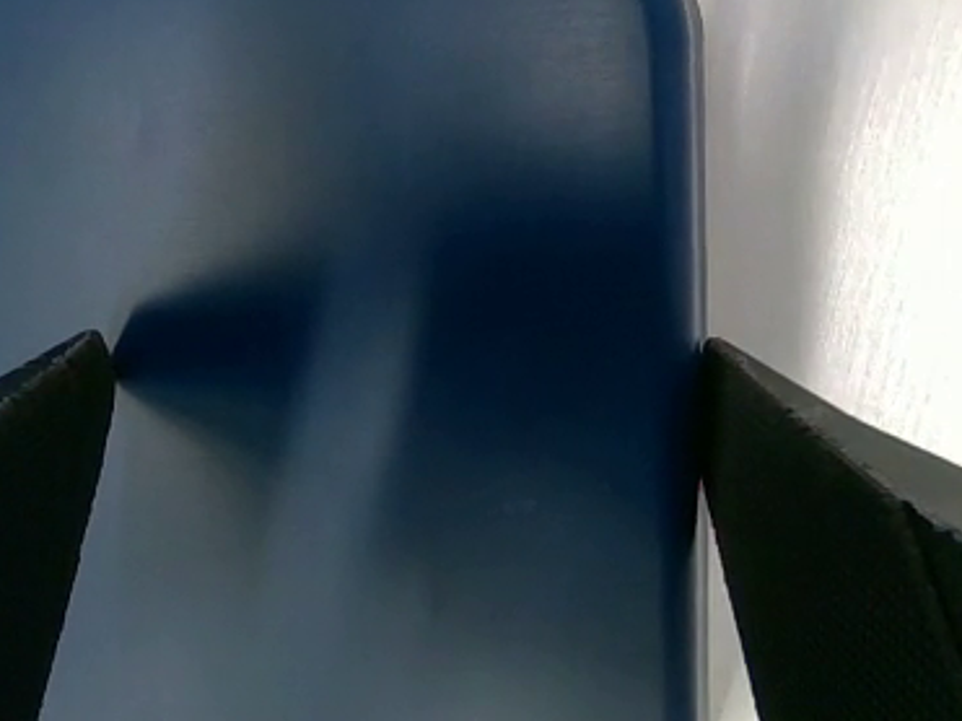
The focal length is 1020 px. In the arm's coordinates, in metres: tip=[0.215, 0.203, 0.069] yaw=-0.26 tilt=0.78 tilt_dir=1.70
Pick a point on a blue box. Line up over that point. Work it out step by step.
Blue box: at (234, 224)
Going straight down, the gripper lands at: (397, 370)
Gap right in the picture ~ -0.022 m
Gap up in the picture ~ 0.022 m
Picture right, in the arm's axes = (cos(yaw), sin(yaw)) = (cos(-0.26), sin(-0.26)) = (0.966, -0.257)
Picture up, in the arm's axes = (-sin(yaw), cos(yaw)) = (0.257, 0.966)
Move = gap right * picture right + gap up * picture up = -0.022 * (0.966, -0.257) + 0.022 * (0.257, 0.966) = (-0.016, 0.027) m
Target = tip + move = (0.215, 0.203) + (-0.016, 0.027) = (0.199, 0.230) m
Length of the move = sqrt((-0.016)**2 + 0.027**2) = 0.031 m
Lined up before moving (within 0.02 m)? 0.031 >= 0.02, so no
